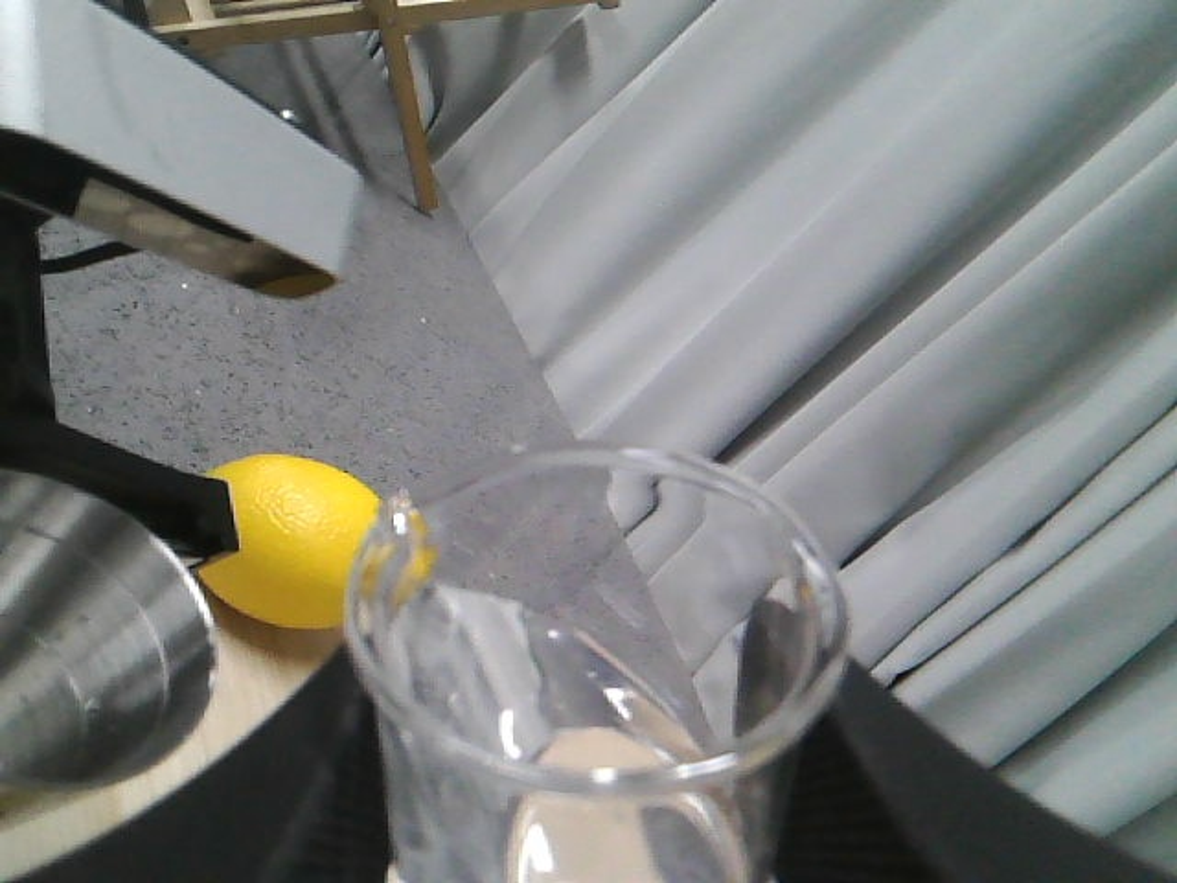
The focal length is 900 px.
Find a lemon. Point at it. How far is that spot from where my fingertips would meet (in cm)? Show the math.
Where the fingertips would meet: pixel (600, 666), depth ≈ 11.7 cm
Lemon: pixel (304, 514), depth ≈ 34.2 cm
Forward = object depth − fingertip depth = 34.2 − 11.7 = 22.5 cm
Right of the fingertips ≈ -11.1 cm
Down from the fingertips ≈ 0.3 cm
Distance = √(forward² + right² + down²) = √(22.5² + (-11.1)² + 0.3²) = 25.1 cm
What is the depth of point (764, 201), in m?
0.750
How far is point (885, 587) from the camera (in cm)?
58.1
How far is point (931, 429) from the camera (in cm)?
59.3
